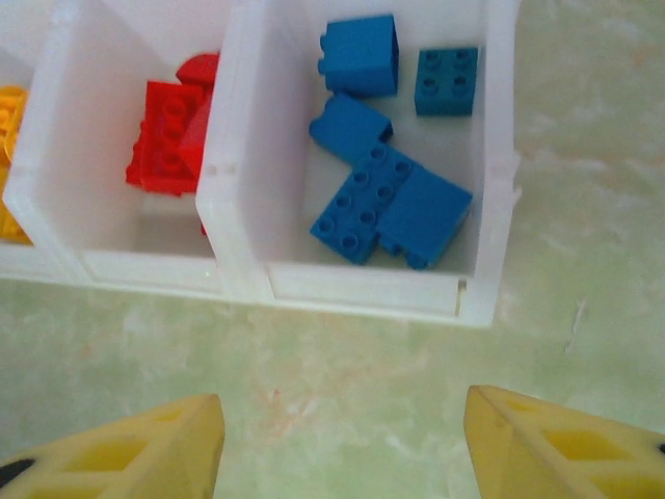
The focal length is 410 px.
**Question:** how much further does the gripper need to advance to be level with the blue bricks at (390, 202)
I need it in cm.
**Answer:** 13.3cm

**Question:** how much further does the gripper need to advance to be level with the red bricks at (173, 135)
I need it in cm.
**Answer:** 17.4cm

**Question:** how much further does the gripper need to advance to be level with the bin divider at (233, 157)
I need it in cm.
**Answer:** 11.0cm

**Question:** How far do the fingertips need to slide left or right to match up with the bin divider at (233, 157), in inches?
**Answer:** left: 1.9in

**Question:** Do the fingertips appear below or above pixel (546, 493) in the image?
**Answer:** above

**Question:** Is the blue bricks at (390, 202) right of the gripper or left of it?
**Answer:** right

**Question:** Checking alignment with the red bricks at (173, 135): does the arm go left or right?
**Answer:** left

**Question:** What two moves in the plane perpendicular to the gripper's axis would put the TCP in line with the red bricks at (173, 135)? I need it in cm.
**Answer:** left: 9.7cm, up: 3.4cm

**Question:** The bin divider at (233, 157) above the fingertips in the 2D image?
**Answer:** yes

